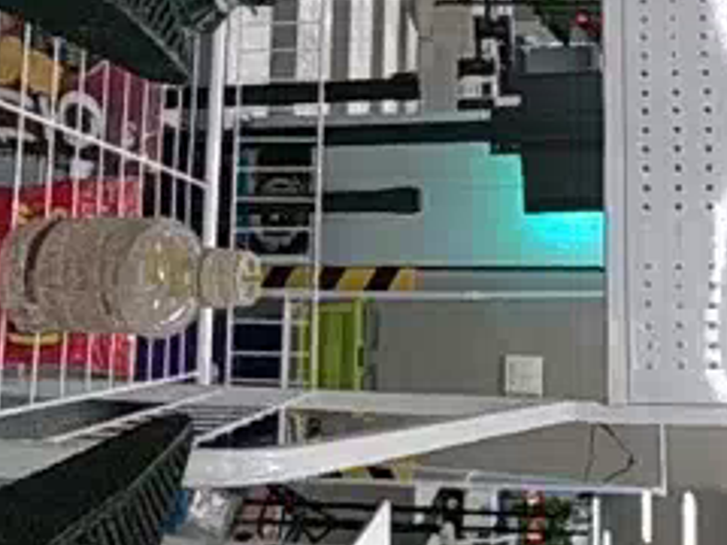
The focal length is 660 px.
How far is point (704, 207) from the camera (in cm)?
52.9
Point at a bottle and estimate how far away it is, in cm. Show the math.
Location: (95, 274)
Endpoints: (127, 219), (127, 331)
Span in pixels = 331 - 219 = 112 px
Actual span: about 5.7 cm
Depth = focal length * actual span / span in pixels = 660 * 5.7 / 112 = 33.6 cm
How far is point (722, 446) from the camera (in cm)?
206.9
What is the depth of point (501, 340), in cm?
218.8
